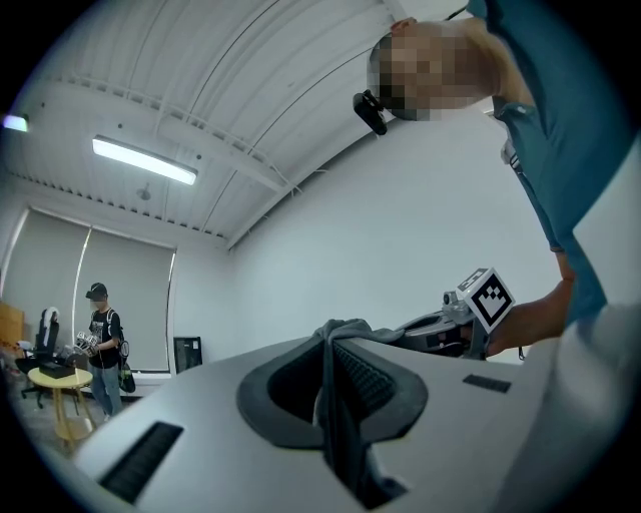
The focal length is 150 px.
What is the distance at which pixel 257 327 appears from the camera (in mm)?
1749

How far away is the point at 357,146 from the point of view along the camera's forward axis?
128.9 cm

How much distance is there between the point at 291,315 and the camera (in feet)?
4.620

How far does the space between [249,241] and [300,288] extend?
1440 mm

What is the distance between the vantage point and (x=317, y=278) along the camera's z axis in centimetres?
129.9

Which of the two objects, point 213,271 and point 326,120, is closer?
point 326,120

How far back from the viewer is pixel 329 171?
1464 millimetres

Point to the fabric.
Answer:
(336, 401)

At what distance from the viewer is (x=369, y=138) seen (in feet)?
3.981

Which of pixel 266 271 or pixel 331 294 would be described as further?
pixel 266 271

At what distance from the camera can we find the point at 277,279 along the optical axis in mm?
1650

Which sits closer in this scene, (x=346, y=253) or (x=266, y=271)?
(x=346, y=253)

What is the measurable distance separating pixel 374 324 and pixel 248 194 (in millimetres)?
2074

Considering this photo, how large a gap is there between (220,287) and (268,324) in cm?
144.0

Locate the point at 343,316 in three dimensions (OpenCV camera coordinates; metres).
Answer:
(0.151, 0.421, 1.072)

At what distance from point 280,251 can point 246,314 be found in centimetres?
110.2

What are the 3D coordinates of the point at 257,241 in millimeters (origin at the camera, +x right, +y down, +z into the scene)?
(-954, -256, 2122)

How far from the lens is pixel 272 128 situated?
3.661 ft
